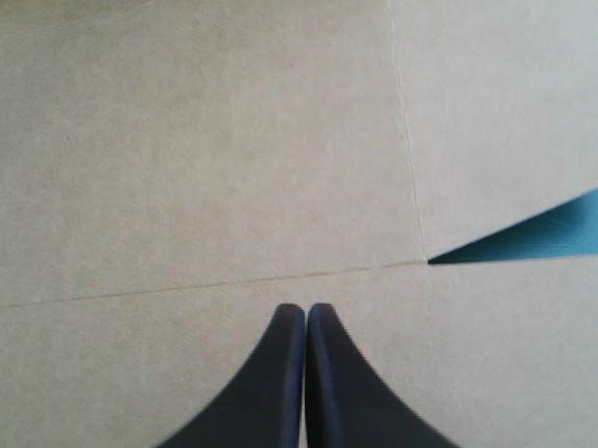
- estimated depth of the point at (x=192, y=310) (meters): 0.247
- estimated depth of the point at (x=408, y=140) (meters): 0.273
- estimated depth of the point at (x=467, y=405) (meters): 0.218
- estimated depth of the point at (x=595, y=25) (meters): 0.292
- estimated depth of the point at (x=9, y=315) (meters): 0.257
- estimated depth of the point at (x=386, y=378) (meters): 0.225
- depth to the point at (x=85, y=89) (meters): 0.313
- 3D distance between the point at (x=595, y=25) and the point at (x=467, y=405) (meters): 0.227
